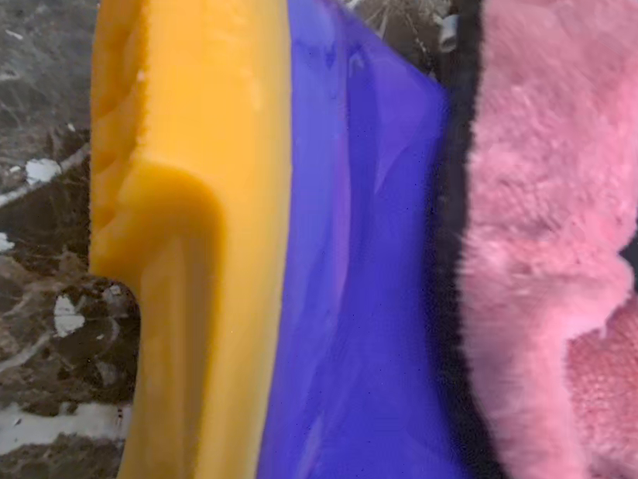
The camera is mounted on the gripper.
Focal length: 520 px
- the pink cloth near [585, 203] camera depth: 16 centimetres
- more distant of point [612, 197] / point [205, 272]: point [612, 197]
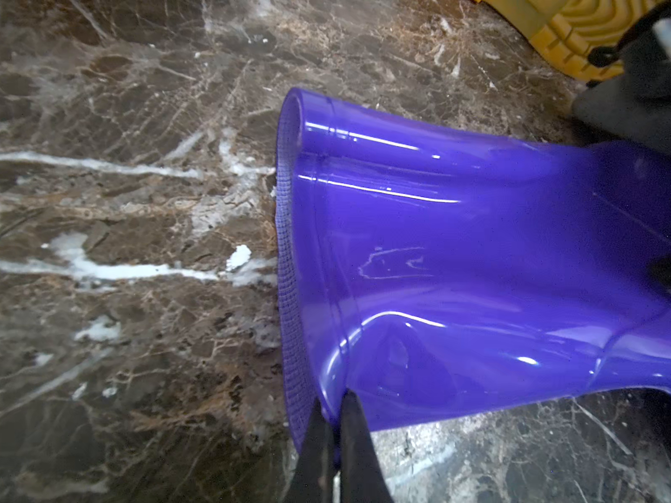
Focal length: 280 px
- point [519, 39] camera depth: 26 centimetres
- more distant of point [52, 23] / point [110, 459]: point [52, 23]
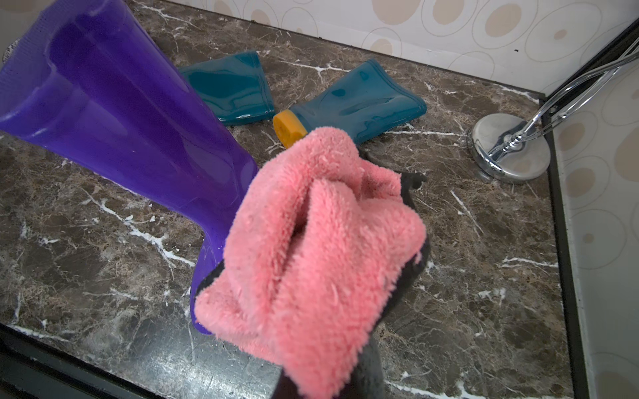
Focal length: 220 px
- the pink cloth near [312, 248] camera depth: 7 centimetres
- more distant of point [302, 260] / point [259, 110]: point [259, 110]
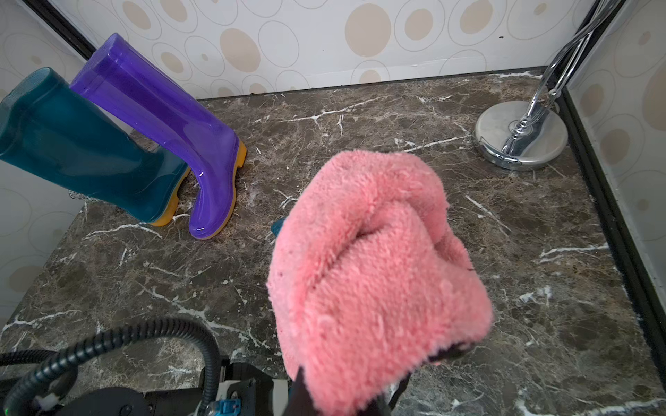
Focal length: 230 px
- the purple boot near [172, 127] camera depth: 44 centimetres
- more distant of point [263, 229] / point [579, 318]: point [263, 229]
